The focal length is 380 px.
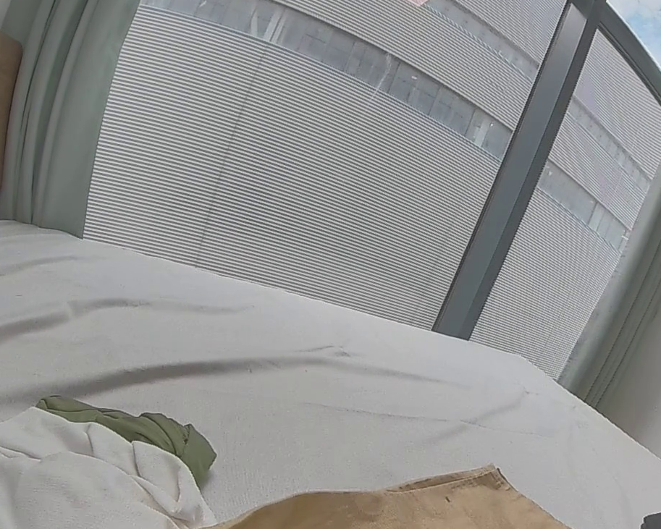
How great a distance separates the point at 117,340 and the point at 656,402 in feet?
7.100

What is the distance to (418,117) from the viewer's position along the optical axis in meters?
1.298

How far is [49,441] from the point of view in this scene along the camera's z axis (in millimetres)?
237

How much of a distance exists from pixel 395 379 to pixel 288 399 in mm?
273

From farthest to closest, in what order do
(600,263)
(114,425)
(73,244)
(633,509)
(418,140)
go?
(600,263) → (418,140) → (73,244) → (633,509) → (114,425)

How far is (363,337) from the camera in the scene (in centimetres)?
90.0

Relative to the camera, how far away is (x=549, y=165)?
1.363 metres

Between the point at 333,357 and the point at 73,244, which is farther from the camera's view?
the point at 73,244

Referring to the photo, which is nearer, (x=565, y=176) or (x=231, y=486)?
(x=231, y=486)

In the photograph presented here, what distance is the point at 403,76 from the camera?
4.126 ft

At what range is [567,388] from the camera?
58.68 inches

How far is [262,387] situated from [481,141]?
4.225ft

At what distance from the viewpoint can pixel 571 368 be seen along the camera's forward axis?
4.980ft

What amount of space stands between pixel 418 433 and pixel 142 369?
383 millimetres

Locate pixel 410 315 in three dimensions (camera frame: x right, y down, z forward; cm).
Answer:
(30.8, 19.0, 143.5)

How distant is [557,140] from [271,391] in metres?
1.474

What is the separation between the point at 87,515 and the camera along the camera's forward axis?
167mm

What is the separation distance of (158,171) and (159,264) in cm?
32.4

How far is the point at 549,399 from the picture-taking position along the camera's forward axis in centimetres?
94.6

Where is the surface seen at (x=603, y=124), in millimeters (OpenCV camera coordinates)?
(1136, -686, 1397)

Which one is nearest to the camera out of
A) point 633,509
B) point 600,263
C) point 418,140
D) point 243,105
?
point 633,509

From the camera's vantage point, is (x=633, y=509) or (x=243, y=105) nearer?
(x=633, y=509)

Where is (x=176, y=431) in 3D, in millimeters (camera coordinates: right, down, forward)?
(-140, 138, 297)
